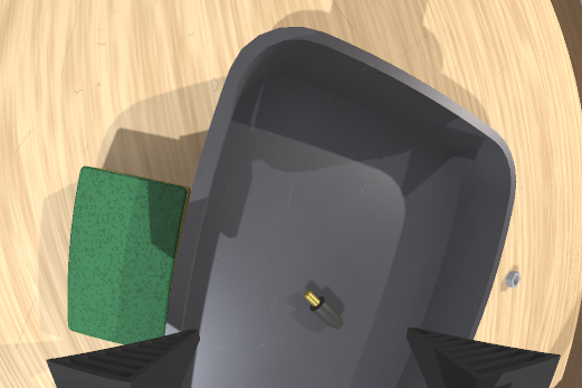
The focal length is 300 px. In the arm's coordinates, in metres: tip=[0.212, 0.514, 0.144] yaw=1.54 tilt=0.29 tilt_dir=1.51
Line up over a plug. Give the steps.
Plug: pixel (324, 310)
Going straight down, the gripper lands at: (273, 289)
Error right in the picture ≈ 0.029 m
Error up in the picture ≈ -0.013 m
Picture right, in the arm's axes = (cos(yaw), sin(yaw)) = (cos(1.54), sin(1.54)) = (0.031, 1.000)
Picture up, in the arm's axes = (-sin(yaw), cos(yaw)) = (-1.000, 0.031)
Move = error right × picture right + error up × picture up = 0.029 × (0.031, 1.000) + (-0.013) × (-1.000, 0.031) = (0.014, 0.029) m
Target = tip + move = (0.212, 0.514) + (0.014, 0.029) = (0.226, 0.543) m
Length of the move = √(0.014² + 0.029²) = 0.032 m
Already lined up (within 0.02 m)? 0.032 ≥ 0.02, so no
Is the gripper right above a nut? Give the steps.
Nut: pixel (513, 278)
Going straight down, the gripper lands at: (273, 289)
Error right in the picture ≈ 0.241 m
Error up in the picture ≈ -0.024 m (measured in the arm's xy plane; from this camera angle, the point appears above the landing spot)
Picture right, in the arm's axes = (cos(yaw), sin(yaw)) = (cos(1.54), sin(1.54)) = (0.031, 1.000)
Picture up, in the arm's axes = (-sin(yaw), cos(yaw)) = (-1.000, 0.031)
Move = error right × picture right + error up × picture up = 0.241 × (0.031, 1.000) + (-0.024) × (-1.000, 0.031) = (0.031, 0.240) m
Target = tip + move = (0.212, 0.514) + (0.031, 0.240) = (0.243, 0.754) m
Length of the move = √(0.031² + 0.240²) = 0.242 m
Lined up (within 0.02 m)? 0.242 ≥ 0.02, so no
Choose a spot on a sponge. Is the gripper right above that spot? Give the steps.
Sponge: pixel (123, 254)
Going straight down, the gripper lands at: (273, 289)
Error right in the picture ≈ -0.081 m
Error up in the picture ≈ 0.033 m
Picture right, in the arm's axes = (cos(yaw), sin(yaw)) = (cos(1.54), sin(1.54)) = (0.031, 1.000)
Picture up, in the arm's axes = (-sin(yaw), cos(yaw)) = (-1.000, 0.031)
Move = error right × picture right + error up × picture up = -0.081 × (0.031, 1.000) + 0.033 × (-1.000, 0.031) = (-0.036, -0.080) m
Target = tip + move = (0.212, 0.514) + (-0.036, -0.080) = (0.176, 0.434) m
Length of the move = √((-0.036)² + (-0.080)²) = 0.088 m
Lined up (within 0.02 m)? 0.088 ≥ 0.02, so no
